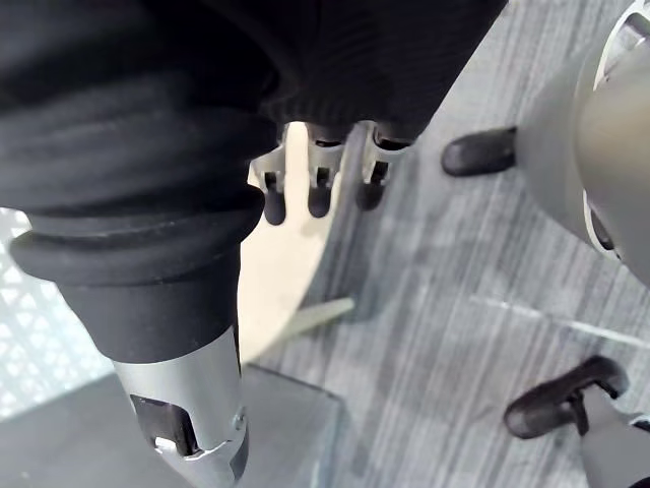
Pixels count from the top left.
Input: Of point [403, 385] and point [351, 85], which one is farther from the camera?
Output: point [403, 385]
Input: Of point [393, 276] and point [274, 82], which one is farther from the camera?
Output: point [393, 276]
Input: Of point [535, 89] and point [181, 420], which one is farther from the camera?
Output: point [535, 89]
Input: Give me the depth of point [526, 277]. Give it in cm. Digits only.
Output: 54.0
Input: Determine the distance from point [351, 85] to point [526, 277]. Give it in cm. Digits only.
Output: 59.4
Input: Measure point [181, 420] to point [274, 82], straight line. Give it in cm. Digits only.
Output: 8.0
